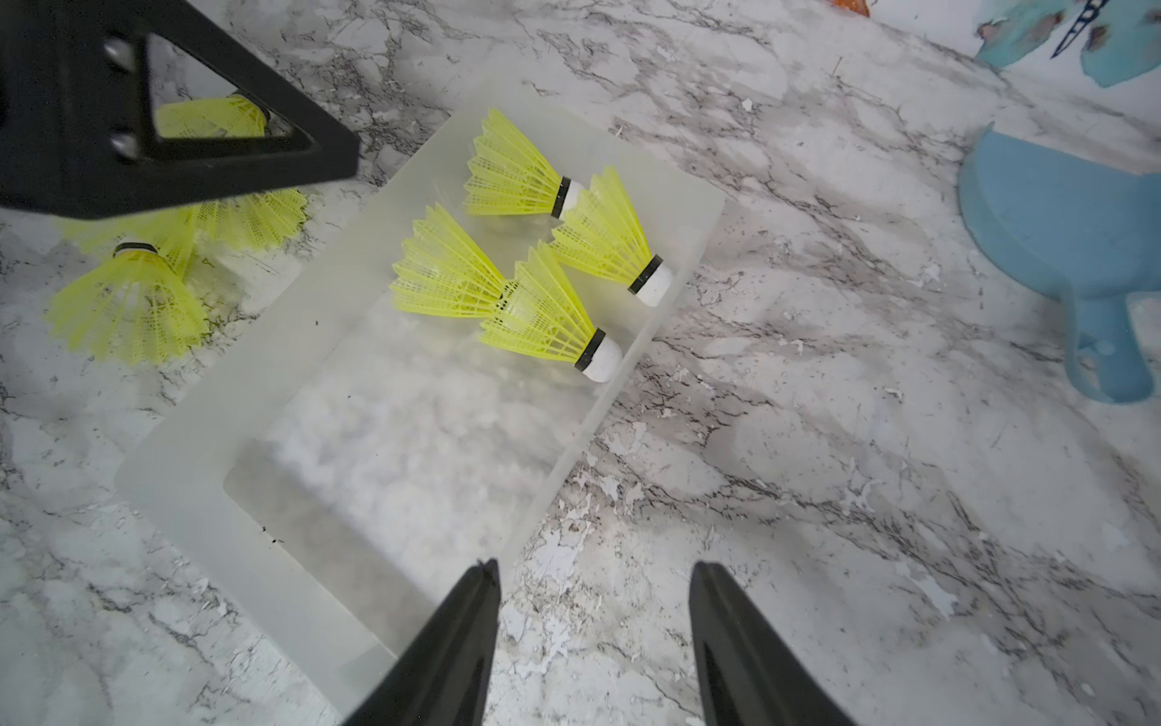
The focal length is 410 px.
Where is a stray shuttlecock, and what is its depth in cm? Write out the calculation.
Position in the image: (598, 240)
Edge pixels: (575, 267), (642, 230)
Apparent size = sqrt((642 - 575)^2 + (267 - 230)^2) = 77 px
True size ≈ 4.4 cm
Distance from the camera = focal length * true size / apparent size = 410 * 4.4 / 77 = 23.4 cm
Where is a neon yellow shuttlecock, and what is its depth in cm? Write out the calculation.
Position in the image: (538, 323)
Edge pixels: (505, 288), (621, 356)
Apparent size = sqrt((621 - 505)^2 + (356 - 288)^2) = 134 px
True size ≈ 7.3 cm
Distance from the camera = focal length * true size / apparent size = 410 * 7.3 / 134 = 22.3 cm
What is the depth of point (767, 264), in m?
0.277
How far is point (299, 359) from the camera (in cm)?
23.9
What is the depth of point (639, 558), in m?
0.220
